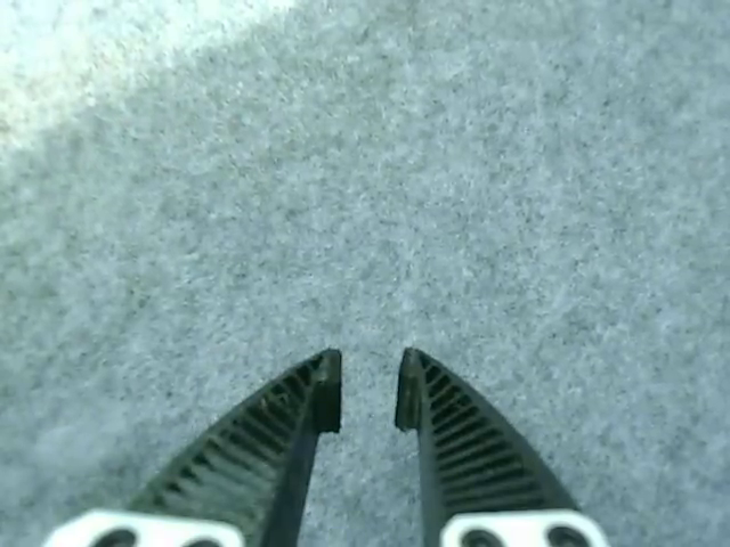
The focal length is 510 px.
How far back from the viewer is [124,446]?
0.458 ft

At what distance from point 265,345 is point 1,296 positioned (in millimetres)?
75

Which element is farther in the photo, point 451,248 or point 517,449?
point 451,248

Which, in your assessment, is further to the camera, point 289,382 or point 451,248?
point 451,248

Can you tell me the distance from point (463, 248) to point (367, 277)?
33mm

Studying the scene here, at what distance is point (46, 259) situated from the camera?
0.489 feet

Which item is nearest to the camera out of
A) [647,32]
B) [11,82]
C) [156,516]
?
[156,516]

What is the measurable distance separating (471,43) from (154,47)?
0.360ft

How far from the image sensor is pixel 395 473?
0.146 m

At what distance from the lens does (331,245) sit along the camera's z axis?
16.1cm

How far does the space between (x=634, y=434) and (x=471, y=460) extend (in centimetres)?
9.4

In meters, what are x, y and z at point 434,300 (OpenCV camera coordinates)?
(0.018, 0.008, 0.161)

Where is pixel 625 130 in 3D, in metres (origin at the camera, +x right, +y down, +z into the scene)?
(0.090, -0.052, 0.187)

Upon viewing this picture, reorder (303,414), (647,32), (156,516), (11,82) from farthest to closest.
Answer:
(647,32) > (11,82) > (303,414) > (156,516)

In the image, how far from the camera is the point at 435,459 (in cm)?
8.9

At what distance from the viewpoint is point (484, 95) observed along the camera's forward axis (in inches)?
7.22

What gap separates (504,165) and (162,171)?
112 millimetres

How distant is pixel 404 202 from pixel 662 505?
121mm

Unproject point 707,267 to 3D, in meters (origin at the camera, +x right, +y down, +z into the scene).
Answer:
(0.113, -0.002, 0.177)

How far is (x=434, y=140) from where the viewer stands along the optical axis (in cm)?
17.6

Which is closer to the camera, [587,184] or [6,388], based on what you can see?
[6,388]

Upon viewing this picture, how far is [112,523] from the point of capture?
7.4cm

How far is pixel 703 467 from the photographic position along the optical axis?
0.158 metres
